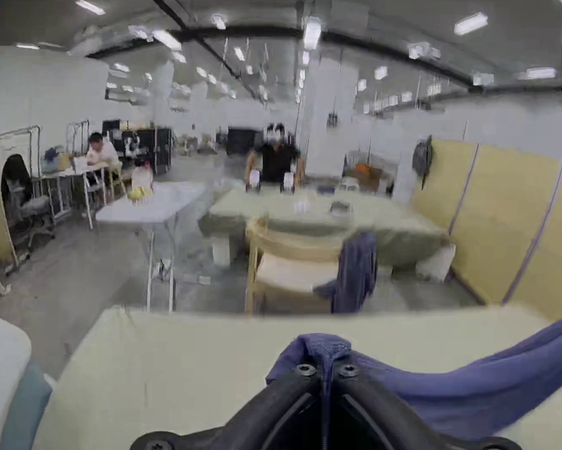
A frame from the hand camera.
How far into the scene is pixel (146,351), counting from the camera?
(A) 1.1 m
(B) 0.6 m
(B)
What is the distance between pixel (408,420) and pixel (479,210), measured point to point?
(A) 4.4 m
(B) 8.4 m
(C) 2.3 m
(D) 16.0 m
(C)
9 m — is pixel (381,149) closer than that to the camera?
(A) No
(B) Yes
(B)
Who's farther from the camera here, pixel (181,388) or pixel (408,420)?
(A) pixel (181,388)
(B) pixel (408,420)
(A)
